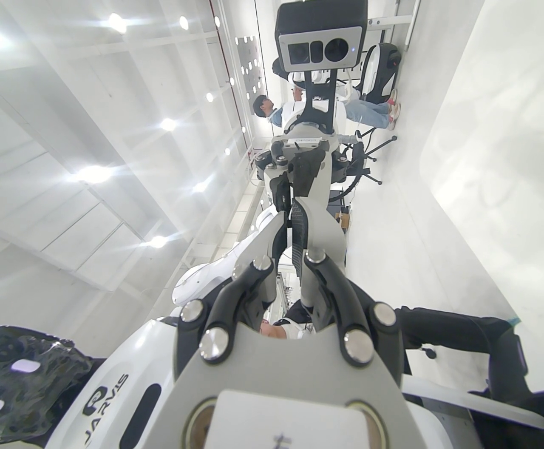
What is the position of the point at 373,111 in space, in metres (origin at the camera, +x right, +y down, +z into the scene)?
(0.976, -1.132, 2.169)

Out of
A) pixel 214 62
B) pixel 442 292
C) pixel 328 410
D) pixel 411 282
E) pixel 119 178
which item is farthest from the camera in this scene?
pixel 214 62

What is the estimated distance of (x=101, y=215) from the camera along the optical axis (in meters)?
2.52

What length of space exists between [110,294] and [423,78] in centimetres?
438.5

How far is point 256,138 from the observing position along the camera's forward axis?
19.640 feet

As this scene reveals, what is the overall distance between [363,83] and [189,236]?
3933 millimetres

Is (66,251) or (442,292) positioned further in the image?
(66,251)

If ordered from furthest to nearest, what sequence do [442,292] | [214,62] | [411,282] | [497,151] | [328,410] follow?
[214,62] > [411,282] > [442,292] > [497,151] > [328,410]

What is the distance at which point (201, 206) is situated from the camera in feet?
13.53

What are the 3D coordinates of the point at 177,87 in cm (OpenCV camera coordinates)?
(-201.7, -223.5, 345.8)

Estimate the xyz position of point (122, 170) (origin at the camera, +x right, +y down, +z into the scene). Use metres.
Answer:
(-2.398, -0.571, 2.735)

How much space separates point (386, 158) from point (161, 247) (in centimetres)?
378.8

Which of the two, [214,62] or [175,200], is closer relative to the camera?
[175,200]

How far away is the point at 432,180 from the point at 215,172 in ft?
15.36

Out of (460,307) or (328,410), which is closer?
(328,410)

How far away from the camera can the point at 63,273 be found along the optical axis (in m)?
2.22

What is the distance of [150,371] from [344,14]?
520mm

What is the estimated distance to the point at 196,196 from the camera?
3987mm

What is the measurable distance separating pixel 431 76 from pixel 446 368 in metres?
2.16

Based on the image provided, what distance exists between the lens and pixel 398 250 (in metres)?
1.96

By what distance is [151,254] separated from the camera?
3110mm

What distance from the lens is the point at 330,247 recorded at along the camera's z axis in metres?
0.09

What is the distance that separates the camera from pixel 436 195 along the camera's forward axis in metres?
0.35
